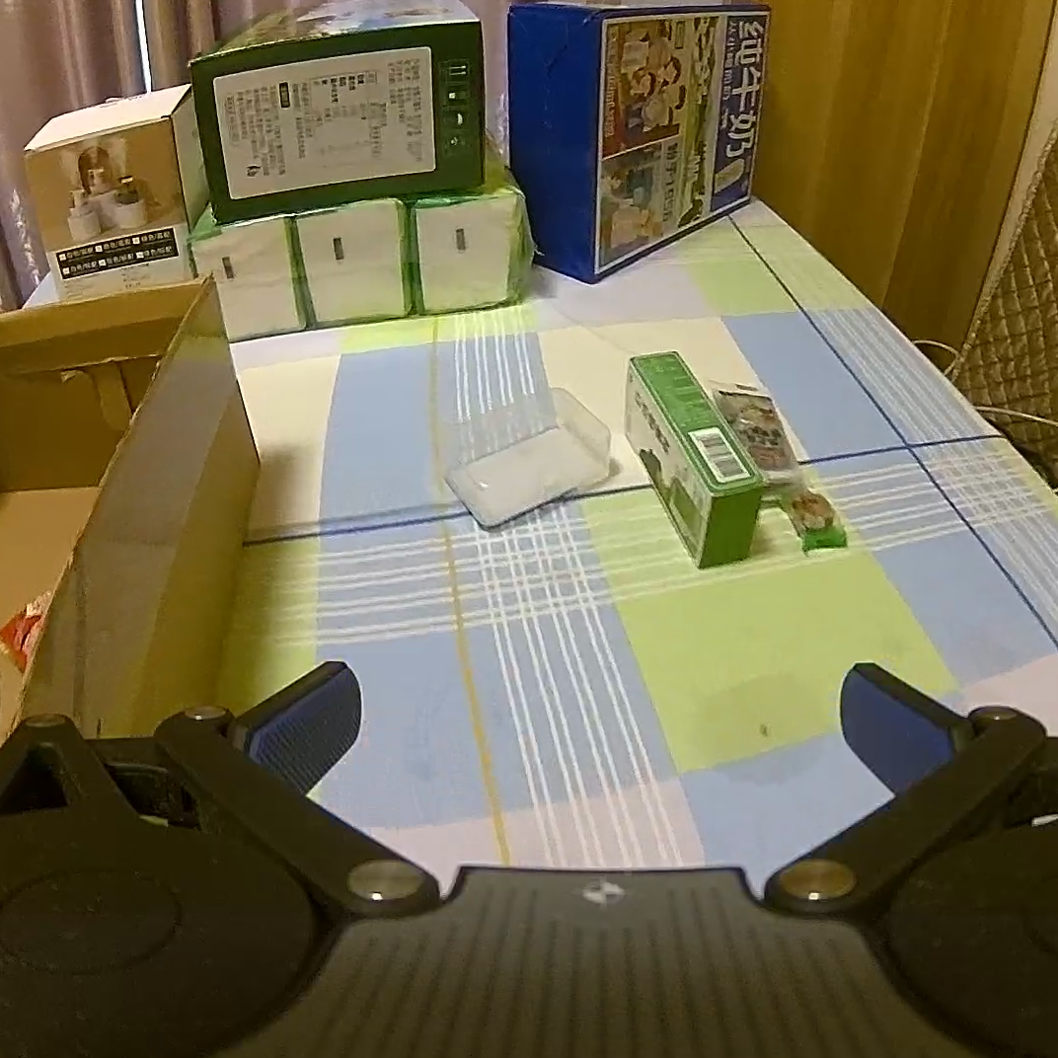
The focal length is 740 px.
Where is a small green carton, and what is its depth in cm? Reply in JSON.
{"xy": [707, 481], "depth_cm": 34.9}
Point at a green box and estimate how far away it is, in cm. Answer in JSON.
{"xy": [339, 102], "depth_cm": 42.8}
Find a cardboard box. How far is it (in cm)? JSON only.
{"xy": [635, 107], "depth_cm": 53.2}
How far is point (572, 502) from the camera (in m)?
0.41
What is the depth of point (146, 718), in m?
0.22
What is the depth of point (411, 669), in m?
0.33
